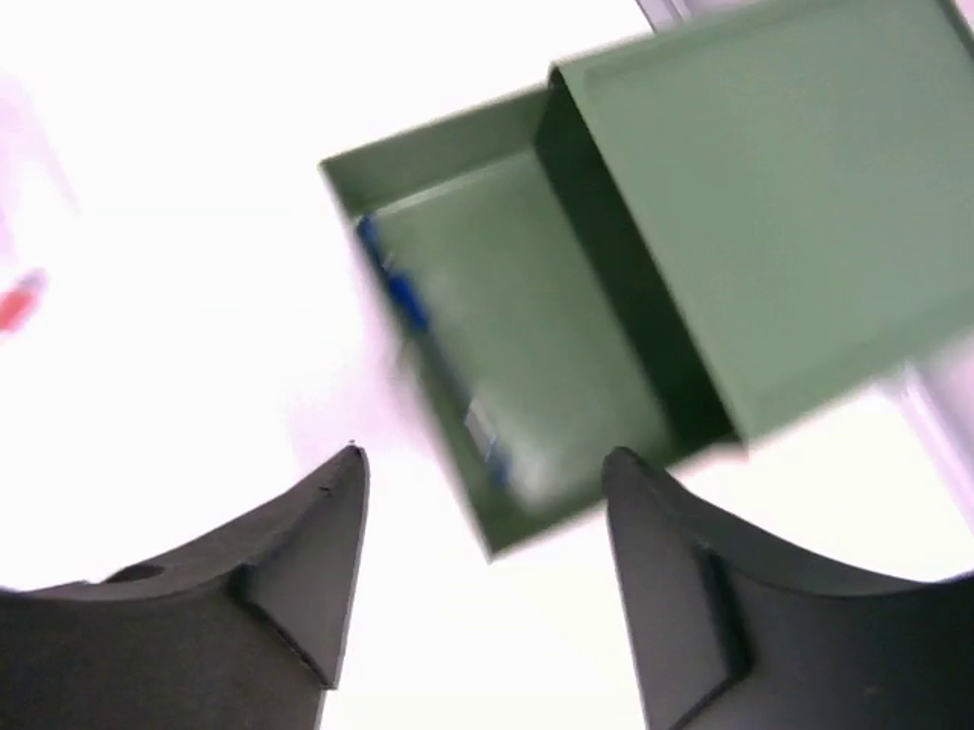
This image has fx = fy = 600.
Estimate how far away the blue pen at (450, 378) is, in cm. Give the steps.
Physical span ≈ 15.6 cm
Edges: (362, 217), (506, 481)
Apparent span = √((506 − 362)² + (481 − 217)²) = 301 px
Depth = focal length × physical span / apparent span = 600 × 15.6 / 301 = 31.1 cm
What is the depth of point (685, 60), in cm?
26.7
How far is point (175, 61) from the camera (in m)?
0.475
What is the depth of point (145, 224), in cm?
44.8
